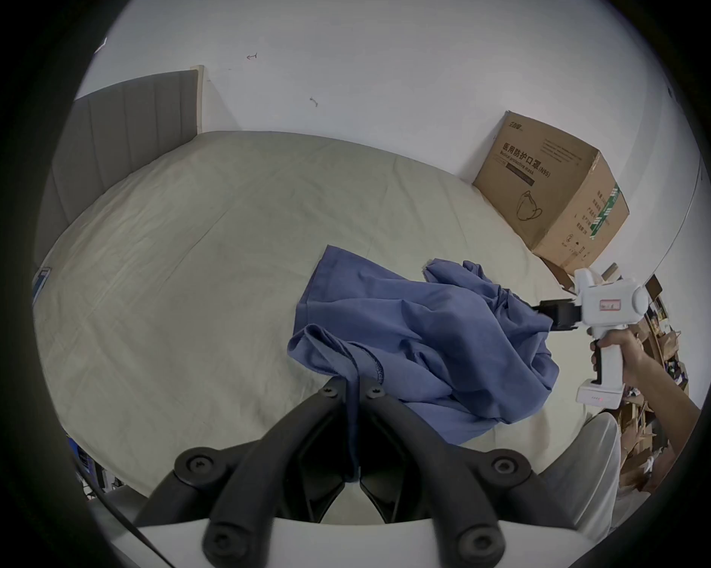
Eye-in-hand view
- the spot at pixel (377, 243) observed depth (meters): 0.36
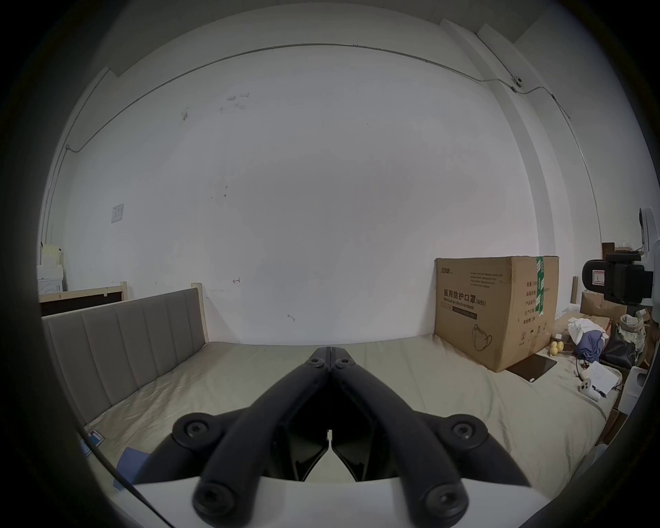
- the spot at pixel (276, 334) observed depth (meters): 1.10
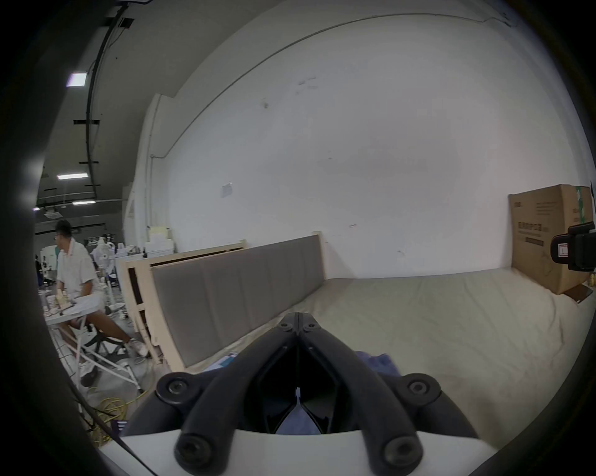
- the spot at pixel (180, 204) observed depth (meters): 2.65
